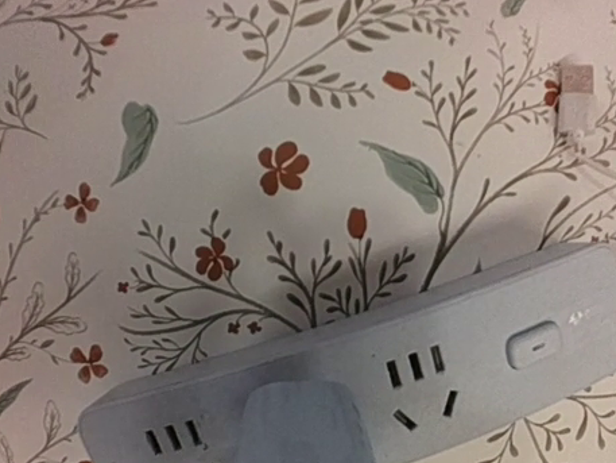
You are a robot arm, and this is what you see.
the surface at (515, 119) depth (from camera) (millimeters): 147
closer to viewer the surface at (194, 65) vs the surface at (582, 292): surface at (582, 292)
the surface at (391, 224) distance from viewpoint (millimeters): 145
